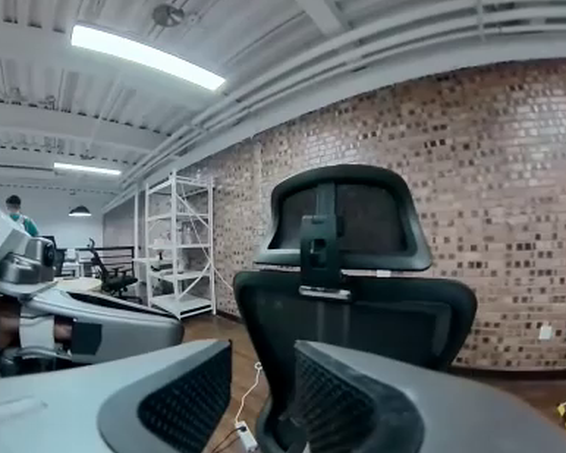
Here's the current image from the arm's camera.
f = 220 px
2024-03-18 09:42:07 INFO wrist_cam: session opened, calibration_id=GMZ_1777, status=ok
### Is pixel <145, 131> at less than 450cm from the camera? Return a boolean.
true

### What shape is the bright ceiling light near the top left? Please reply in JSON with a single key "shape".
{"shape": "long rectangle"}

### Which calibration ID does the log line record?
The calibration ID recorded is GMZ_1777.

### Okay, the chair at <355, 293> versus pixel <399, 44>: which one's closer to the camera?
the chair at <355, 293>

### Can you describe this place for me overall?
It is an indoor workspace with a patterned brick wall, a white ceiling with exposed pipes, and a wooden-looking floor. A black office chair stands in front of the camera, with white shelving, more furniture and a person farther back on the left. Two grey gripper fingers with dark textured pads reach in from the bottom.

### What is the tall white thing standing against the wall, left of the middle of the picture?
A metal shelving unit.

